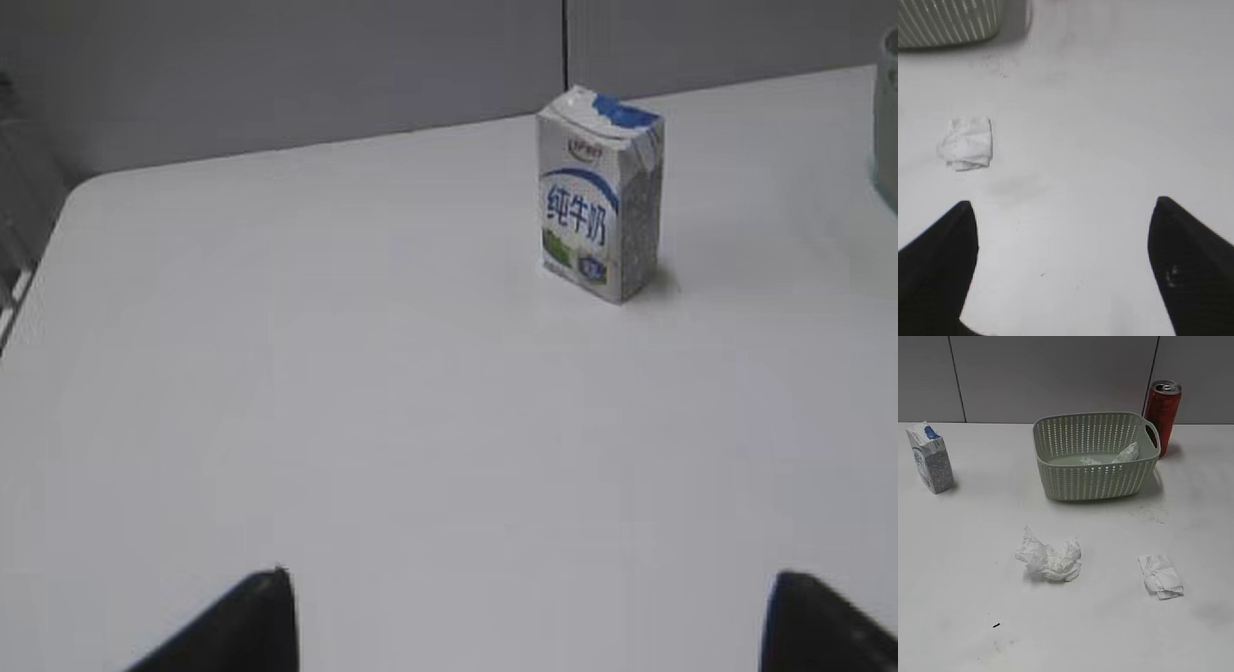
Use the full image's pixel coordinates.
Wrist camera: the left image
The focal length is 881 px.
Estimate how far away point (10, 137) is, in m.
1.34
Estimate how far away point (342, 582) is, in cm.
40.0
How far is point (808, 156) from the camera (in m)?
0.61
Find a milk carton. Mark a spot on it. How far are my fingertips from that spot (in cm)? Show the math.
Where the fingertips would meet: at (521, 633), depth ~ 12.0 cm
Milk carton: at (598, 196), depth ~ 48.0 cm
Ahead = object depth - fingertip depth = 48.0 - 12.0 = 36.0 cm
Right of the fingertips ~ 4.9 cm
Down from the fingertips ~ -14.3 cm
Distance = sqrt(ahead**2 + right**2 + down**2) = sqrt(36.0**2 + 4.9**2 + (-14.3)**2) = 39.0 cm
